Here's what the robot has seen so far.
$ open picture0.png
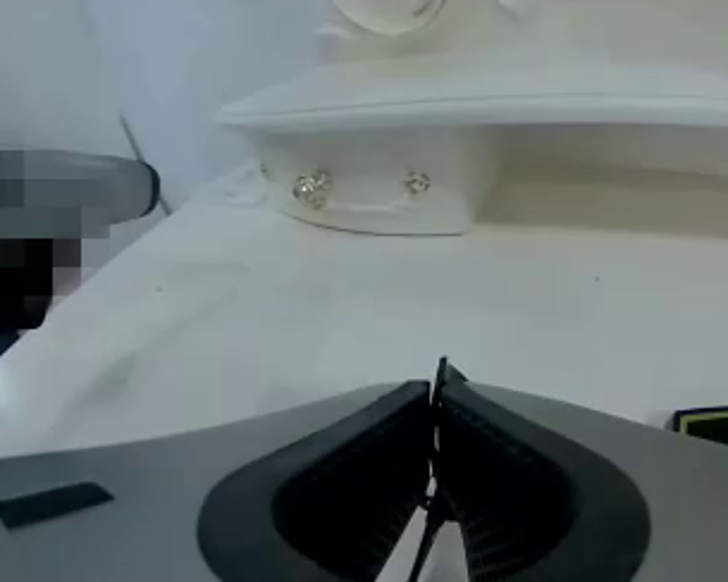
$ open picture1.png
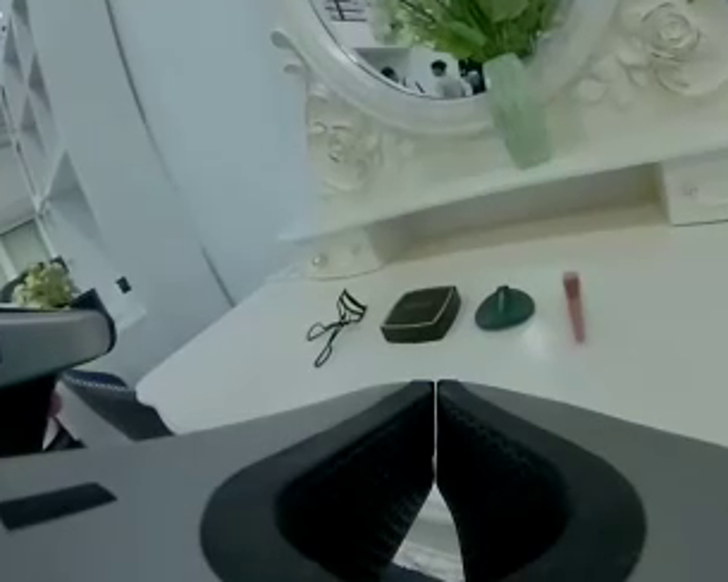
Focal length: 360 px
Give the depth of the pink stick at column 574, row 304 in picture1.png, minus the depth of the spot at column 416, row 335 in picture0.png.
93 mm
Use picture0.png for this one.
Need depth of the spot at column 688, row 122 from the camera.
Approx. 92 mm
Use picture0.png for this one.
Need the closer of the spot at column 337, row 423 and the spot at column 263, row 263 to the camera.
The spot at column 337, row 423
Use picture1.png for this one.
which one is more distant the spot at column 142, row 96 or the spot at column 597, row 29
The spot at column 142, row 96
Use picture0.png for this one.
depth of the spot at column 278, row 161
Approx. 236 mm
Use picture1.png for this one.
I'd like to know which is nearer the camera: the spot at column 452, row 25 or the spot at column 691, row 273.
The spot at column 691, row 273
